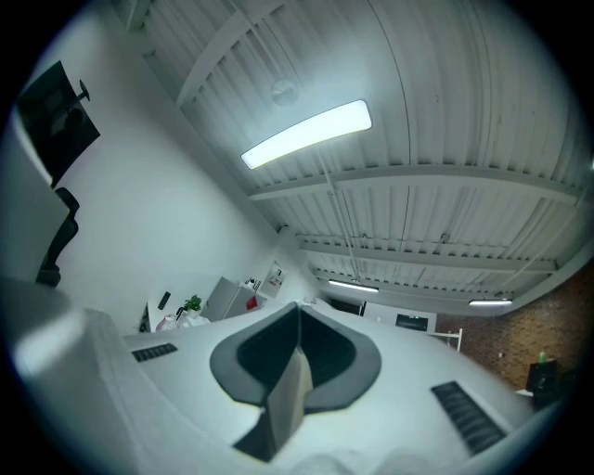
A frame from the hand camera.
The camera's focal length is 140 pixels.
estimated depth of point <234, 189> - 1.94m
point <372, 197> depth value - 1.49m
closer one (point <325, 214>, point <419, 224>) - point <419, 224>
range to point <174, 196> - 1.29m
spatial distance point <288, 119> to point <174, 196> - 1.52m
point <288, 119> distance from lens - 1.12m
point <330, 160> depth (from camera) - 1.34m
distance from point <372, 197> to point <325, 214> - 0.77m
